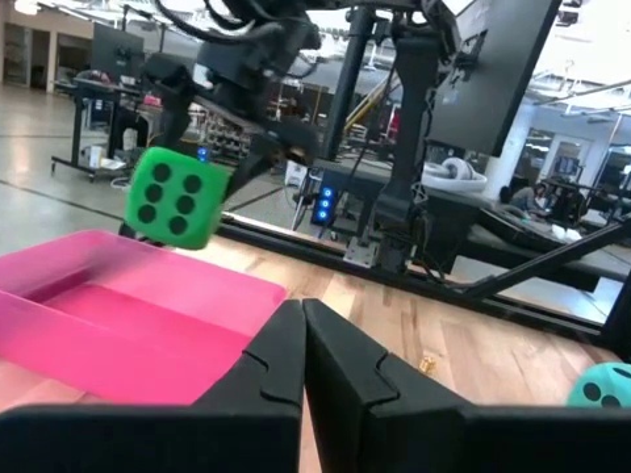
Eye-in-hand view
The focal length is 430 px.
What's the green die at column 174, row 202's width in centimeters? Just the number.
8.2
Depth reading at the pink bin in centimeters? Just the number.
46.1
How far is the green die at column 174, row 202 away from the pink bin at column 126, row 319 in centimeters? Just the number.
16.1
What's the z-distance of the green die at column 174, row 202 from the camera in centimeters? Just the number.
37.8
